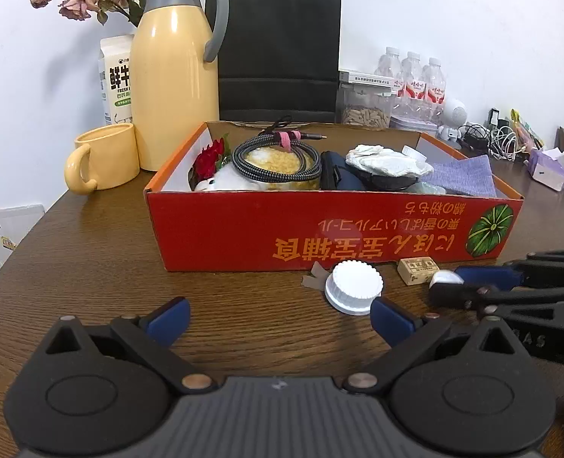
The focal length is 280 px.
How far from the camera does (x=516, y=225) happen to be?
298 mm

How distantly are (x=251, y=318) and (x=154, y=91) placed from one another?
32.8 cm

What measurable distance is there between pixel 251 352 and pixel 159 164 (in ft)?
1.07

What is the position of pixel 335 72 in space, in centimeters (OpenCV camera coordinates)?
(10.1, -29.6, 47.4)

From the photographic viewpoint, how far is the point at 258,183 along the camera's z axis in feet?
0.83

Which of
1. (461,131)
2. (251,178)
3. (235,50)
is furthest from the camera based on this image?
(461,131)

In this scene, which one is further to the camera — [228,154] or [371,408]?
[228,154]

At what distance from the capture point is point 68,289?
0.19 m

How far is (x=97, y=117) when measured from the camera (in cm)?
54.7

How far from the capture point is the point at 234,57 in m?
0.45

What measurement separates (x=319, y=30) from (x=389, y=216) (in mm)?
427

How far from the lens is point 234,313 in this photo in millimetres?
184

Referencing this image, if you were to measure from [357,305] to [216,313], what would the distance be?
94mm

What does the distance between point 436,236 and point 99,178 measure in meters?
0.41

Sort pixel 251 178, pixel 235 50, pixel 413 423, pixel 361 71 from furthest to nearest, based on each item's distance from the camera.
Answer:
1. pixel 361 71
2. pixel 235 50
3. pixel 251 178
4. pixel 413 423

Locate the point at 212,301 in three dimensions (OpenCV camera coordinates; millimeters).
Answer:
(-49, 51, 191)

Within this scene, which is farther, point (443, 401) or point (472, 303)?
point (472, 303)

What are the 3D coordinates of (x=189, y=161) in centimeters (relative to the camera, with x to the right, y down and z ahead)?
(-9.2, -6.7, 26.8)

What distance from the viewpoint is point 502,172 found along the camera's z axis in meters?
0.51

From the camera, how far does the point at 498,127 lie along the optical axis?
631 millimetres

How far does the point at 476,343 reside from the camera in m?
0.07

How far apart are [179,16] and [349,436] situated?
0.44m

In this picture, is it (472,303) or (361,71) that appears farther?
(361,71)
